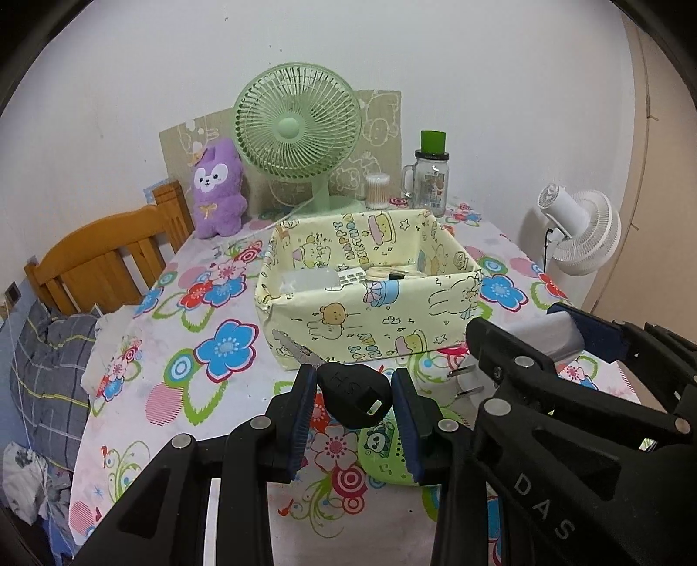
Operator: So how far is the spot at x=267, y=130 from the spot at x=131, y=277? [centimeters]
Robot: 70 centimeters
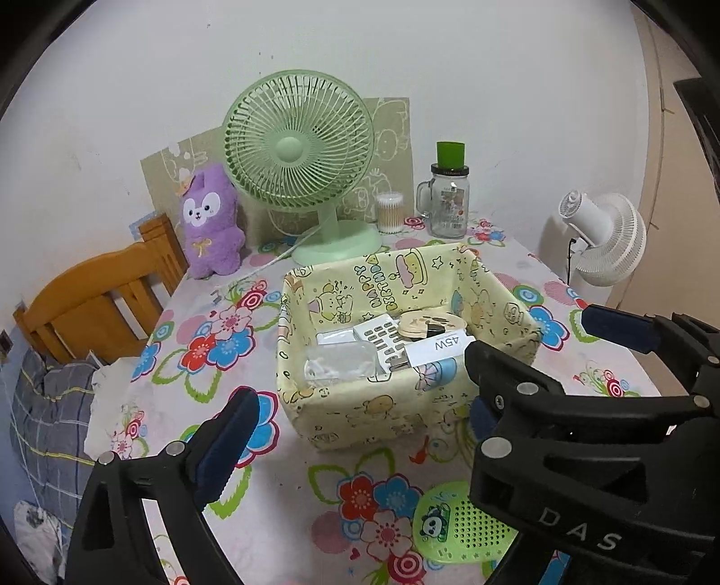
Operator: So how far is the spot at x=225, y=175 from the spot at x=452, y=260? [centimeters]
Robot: 45 centimeters
